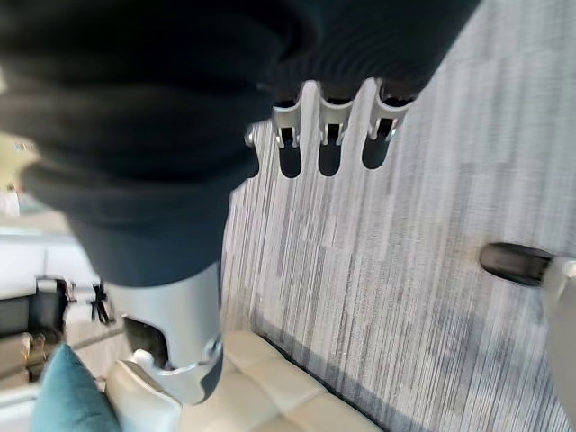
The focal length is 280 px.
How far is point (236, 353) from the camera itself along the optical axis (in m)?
0.785

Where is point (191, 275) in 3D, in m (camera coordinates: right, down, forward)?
(-0.018, 0.010, 0.061)

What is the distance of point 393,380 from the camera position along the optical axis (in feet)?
2.176

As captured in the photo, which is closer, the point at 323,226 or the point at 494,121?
the point at 494,121

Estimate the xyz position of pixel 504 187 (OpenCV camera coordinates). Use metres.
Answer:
(0.429, -0.079, 0.533)

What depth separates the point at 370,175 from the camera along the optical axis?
752 millimetres

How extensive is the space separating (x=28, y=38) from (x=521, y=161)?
0.685m

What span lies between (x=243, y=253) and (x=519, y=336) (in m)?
0.908

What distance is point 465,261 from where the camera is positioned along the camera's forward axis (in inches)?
22.58

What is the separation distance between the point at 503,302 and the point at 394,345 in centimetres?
24.3

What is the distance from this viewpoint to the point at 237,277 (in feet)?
4.002

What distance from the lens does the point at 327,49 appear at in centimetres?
6.3

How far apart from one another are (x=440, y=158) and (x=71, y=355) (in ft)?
3.283

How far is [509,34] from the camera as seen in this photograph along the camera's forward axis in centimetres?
53.8

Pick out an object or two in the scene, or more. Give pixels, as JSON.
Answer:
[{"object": "blue cushion", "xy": [67, 396]}]

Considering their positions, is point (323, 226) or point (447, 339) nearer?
point (447, 339)

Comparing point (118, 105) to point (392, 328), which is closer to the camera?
point (118, 105)

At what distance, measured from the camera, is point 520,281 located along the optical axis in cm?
49.6
